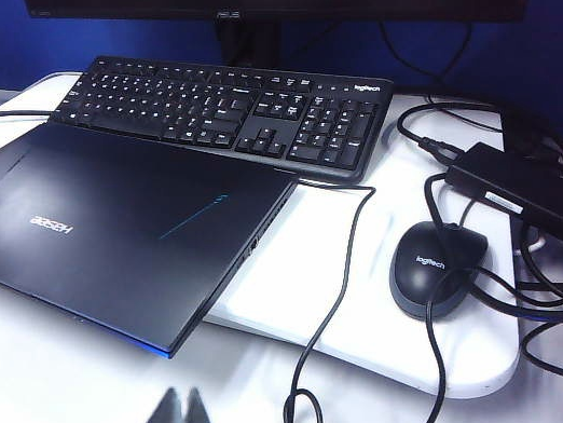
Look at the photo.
1. How far away from the fingertips is the black mouse located at (x=437, y=268)?
Approx. 30.5 centimeters
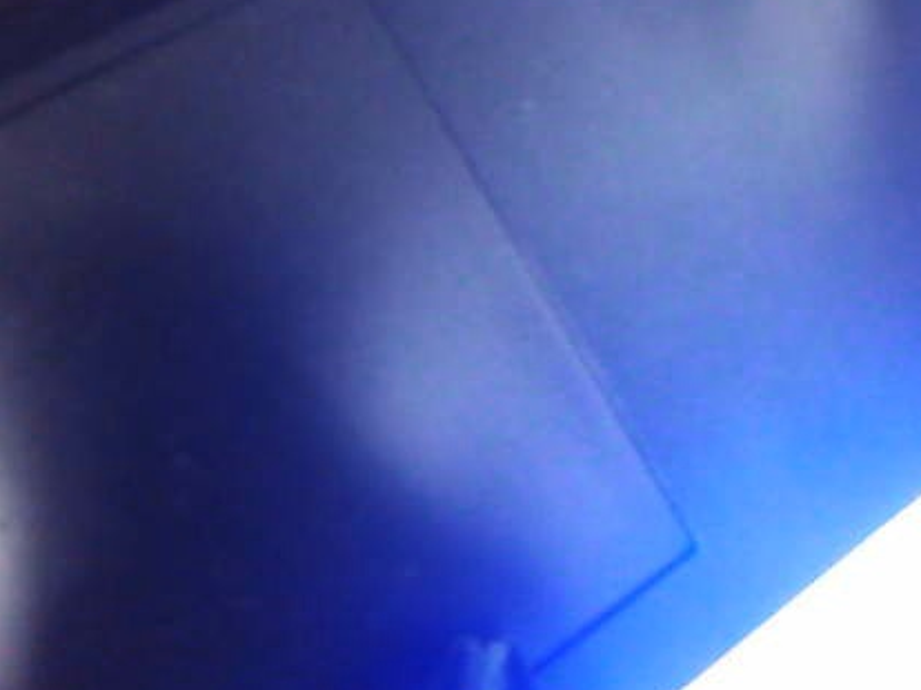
2. How far away from the fingertips is the touchpad located at (x=234, y=368)?
Approx. 3.7 centimeters
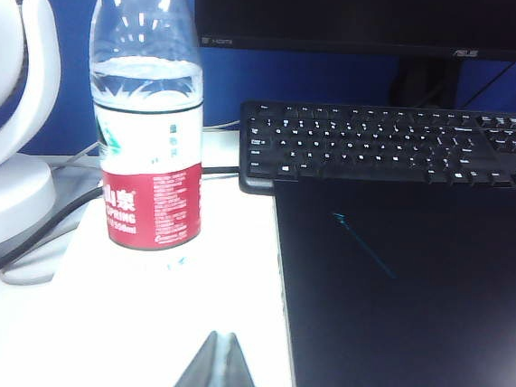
3. How far away from the fingertips is the lid located at (x=418, y=287)?
Approx. 20.0 centimeters
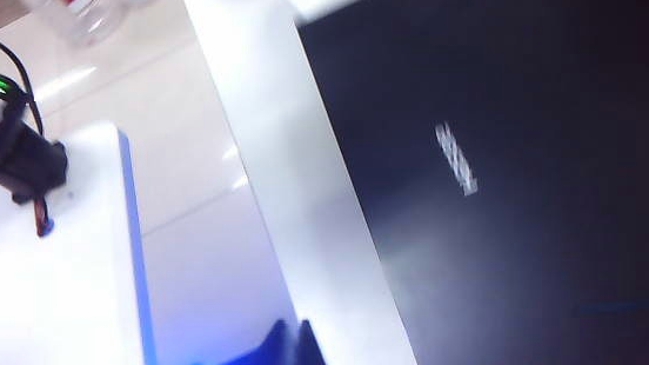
4. How far away from the fingertips is the faint logo located at (x=455, y=158)?
Approx. 27.4 centimeters
